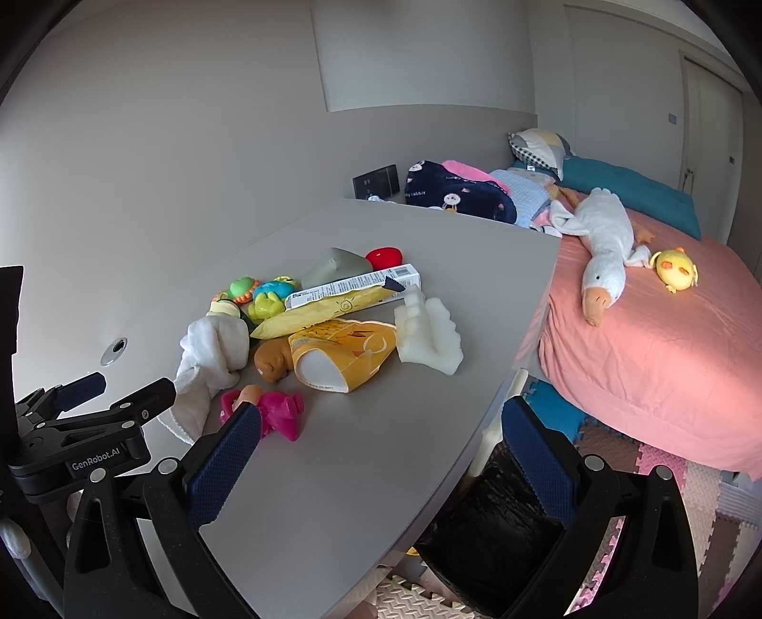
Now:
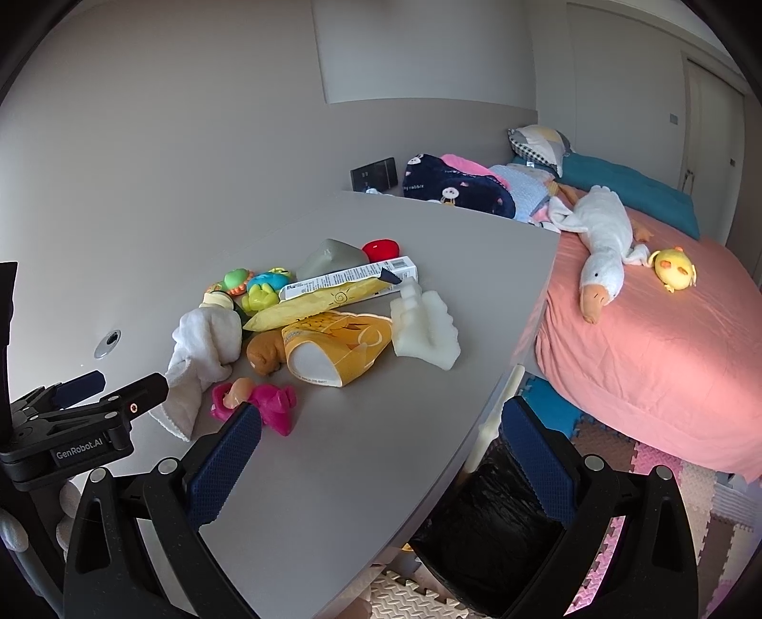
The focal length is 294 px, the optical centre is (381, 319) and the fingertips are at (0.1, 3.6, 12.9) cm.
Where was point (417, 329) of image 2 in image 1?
[421, 336]
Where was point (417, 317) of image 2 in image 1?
[421, 324]
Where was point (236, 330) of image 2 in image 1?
[243, 338]
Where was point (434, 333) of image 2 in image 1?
[437, 339]
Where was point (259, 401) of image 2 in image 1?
[267, 407]
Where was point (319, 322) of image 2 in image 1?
[325, 329]
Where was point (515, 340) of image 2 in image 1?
[517, 345]
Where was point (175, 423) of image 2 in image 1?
[184, 429]
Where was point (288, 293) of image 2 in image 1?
[294, 301]
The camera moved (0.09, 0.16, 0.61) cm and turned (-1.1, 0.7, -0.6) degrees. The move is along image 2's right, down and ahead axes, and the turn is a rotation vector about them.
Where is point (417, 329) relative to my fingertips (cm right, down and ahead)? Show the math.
Same point in image 1: (421, 336)
Lens distortion: small
Corrected for the turn = (421, 336) rotated by (1.1, -0.7, 0.6) degrees = (417, 331)
Shift in y = 331 - 329 = 2 px, too small to triangulate
Depth by eye ≈ 21.0 cm
Right of the camera = (x - centre x) × depth / focal length = (417 - 381) × 21.0 / 294 = 2.6 cm
Down from the camera = (y - centre y) × depth / focal length = (329 - 319) × 21.0 / 294 = 0.7 cm
From the fingertips = (right, down, depth) - fingertips = (2.6, 0.7, 21.0) - (0.1, 3.6, 12.9) = (2.5, -2.9, 8.1) cm
If I closed now, would that point be between the fingertips? no
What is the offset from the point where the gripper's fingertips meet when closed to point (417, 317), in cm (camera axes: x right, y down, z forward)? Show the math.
Same point in image 1: (421, 324)
Lens distortion: small
Corrected for the turn = (421, 324) rotated by (1.1, -0.7, 0.6) degrees = (417, 319)
Shift in y = 319 - 317 = 2 px, too small to triangulate
Depth by eye ≈ 22.0 cm
Right of the camera = (x - centre x) × depth / focal length = (417 - 381) × 22.0 / 294 = 2.7 cm
Down from the camera = (y - centre y) × depth / focal length = (317 - 319) × 22.0 / 294 = -0.1 cm
From the fingertips = (right, down, depth) - fingertips = (2.7, -0.1, 22.0) - (0.1, 3.6, 12.9) = (2.6, -3.7, 9.1) cm
If I closed now, would that point be between the fingertips? no
